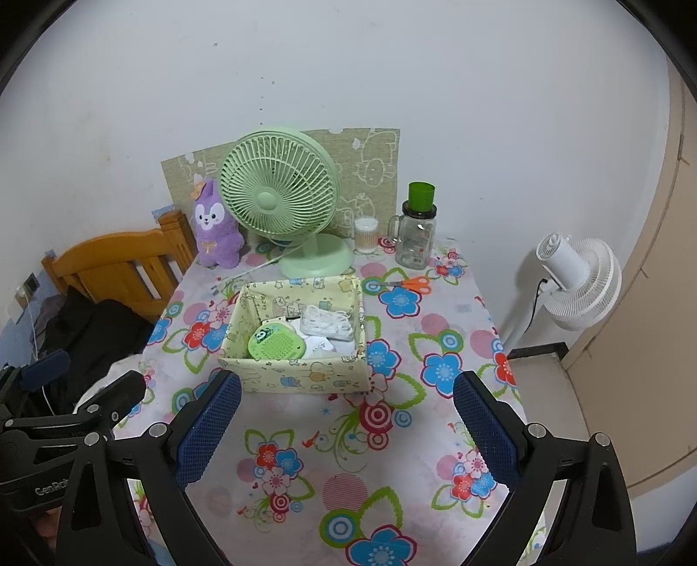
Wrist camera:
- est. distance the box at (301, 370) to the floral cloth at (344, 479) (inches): 6
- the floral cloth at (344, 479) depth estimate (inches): 11
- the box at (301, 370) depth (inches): 13
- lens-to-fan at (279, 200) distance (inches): 15
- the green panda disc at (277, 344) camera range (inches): 15
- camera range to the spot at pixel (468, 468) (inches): 11
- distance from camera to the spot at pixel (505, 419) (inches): 3
